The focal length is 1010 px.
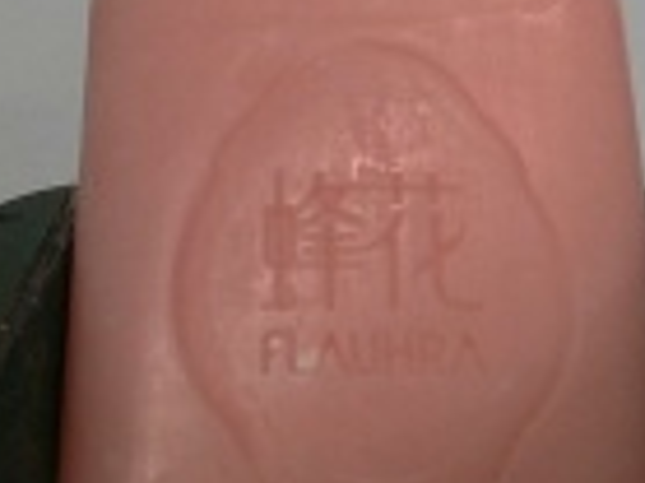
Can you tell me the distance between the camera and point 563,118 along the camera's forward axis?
0.258ft

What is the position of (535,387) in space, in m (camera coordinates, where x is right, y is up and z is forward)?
(0.015, -0.010, 0.073)

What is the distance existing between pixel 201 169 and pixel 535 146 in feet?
0.083

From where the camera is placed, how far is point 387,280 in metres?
0.072

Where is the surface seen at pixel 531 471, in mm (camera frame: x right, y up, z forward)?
(14, -16, 72)

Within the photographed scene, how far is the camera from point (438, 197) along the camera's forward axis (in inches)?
2.93

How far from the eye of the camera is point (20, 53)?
0.222 metres

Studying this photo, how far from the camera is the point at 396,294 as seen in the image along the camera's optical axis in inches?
2.84

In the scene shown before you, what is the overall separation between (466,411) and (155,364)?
0.86 inches

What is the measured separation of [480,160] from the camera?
0.249 feet

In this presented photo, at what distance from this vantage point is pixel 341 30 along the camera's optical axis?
3.06 inches

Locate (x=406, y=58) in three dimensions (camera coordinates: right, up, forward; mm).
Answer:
(6, 14, 77)

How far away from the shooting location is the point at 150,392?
0.070 metres

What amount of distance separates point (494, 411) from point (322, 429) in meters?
0.012

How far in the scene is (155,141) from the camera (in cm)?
7.4
